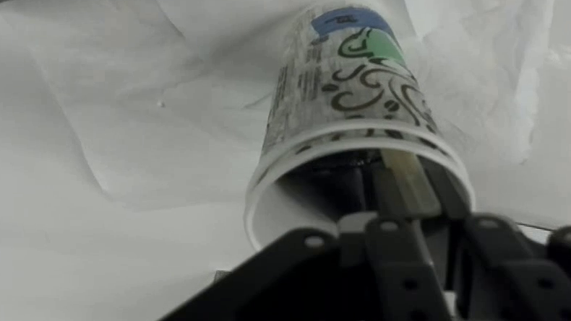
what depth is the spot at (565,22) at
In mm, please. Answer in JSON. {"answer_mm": 279}
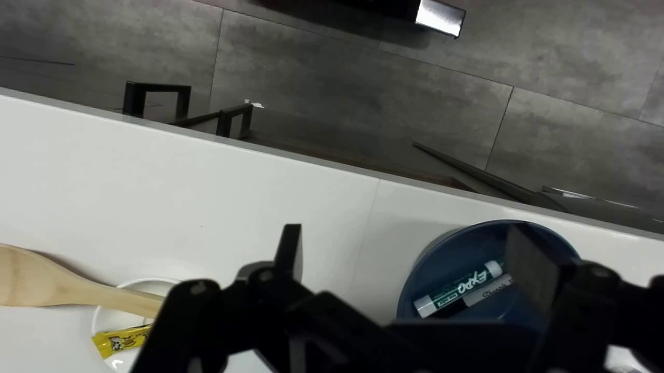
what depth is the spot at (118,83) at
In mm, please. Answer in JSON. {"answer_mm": 1192}
